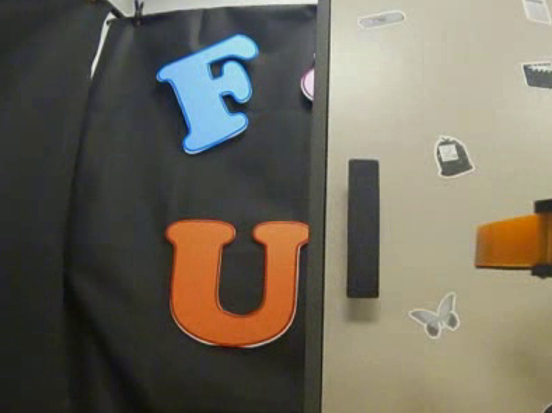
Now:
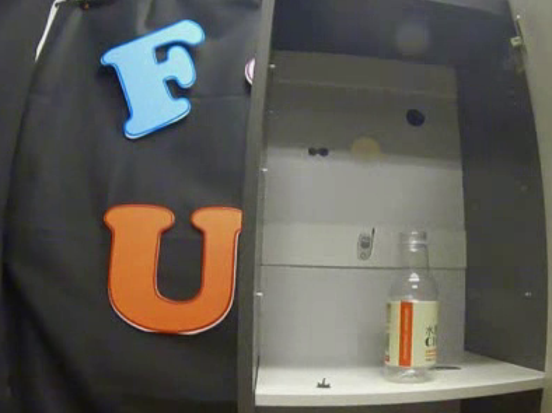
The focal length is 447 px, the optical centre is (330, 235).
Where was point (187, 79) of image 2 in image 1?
[243, 94]
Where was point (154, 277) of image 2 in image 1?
[216, 291]
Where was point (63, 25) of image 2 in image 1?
[116, 43]
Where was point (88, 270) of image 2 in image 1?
[151, 285]
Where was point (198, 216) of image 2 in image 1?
[259, 230]
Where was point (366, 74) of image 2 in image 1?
hidden
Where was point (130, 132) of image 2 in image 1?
[189, 147]
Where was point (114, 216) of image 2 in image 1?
[175, 231]
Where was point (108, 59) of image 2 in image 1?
[163, 75]
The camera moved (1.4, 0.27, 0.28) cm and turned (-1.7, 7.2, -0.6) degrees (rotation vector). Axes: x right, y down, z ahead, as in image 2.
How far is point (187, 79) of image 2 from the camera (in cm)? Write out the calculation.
In image 1: (243, 94)
Lens distortion: too large to triangulate
Depth ≈ 91.5 cm
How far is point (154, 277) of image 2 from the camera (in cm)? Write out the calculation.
In image 1: (216, 291)
Lens distortion: too large to triangulate
Depth ≈ 82.2 cm
